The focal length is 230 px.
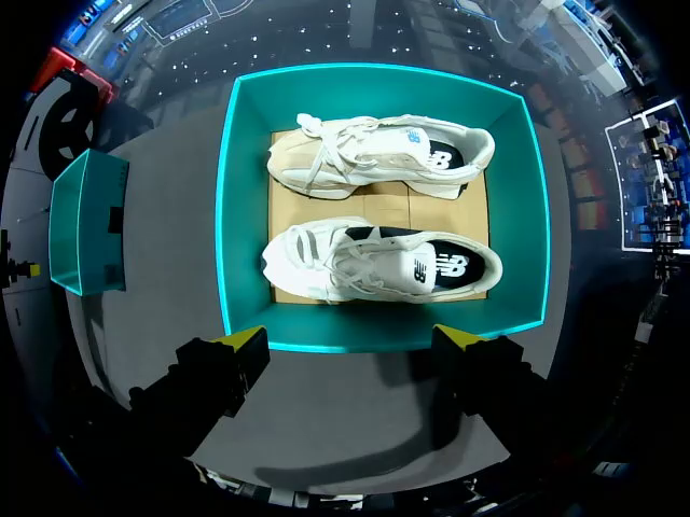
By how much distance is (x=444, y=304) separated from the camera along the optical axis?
1.026ft

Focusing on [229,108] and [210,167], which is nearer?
[229,108]

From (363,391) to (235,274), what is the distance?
11.51 inches

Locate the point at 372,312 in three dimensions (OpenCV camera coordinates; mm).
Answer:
(29, 85, 291)

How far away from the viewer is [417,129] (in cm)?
23.7

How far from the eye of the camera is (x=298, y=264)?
26.4 cm

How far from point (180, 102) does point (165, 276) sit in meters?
0.377

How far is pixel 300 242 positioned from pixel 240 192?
9.2cm

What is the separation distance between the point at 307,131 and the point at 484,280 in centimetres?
26.8

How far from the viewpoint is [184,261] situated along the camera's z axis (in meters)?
0.332

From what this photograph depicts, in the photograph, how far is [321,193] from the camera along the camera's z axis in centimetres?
30.1

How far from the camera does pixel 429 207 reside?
1.081ft

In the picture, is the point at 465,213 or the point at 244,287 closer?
the point at 244,287

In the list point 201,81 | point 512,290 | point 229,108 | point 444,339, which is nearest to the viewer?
point 444,339

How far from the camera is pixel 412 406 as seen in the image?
0.343m

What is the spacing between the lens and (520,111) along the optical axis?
20.3cm

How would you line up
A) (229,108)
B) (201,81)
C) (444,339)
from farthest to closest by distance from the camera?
1. (201,81)
2. (229,108)
3. (444,339)

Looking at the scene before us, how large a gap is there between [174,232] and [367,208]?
1.148 ft

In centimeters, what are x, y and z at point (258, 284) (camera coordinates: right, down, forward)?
(-12.0, 4.8, 28.0)

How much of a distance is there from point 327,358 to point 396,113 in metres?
0.389

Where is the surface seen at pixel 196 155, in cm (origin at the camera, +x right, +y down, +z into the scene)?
(-28.2, -17.0, 32.8)

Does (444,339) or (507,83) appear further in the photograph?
(507,83)

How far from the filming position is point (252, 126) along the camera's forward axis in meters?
0.246
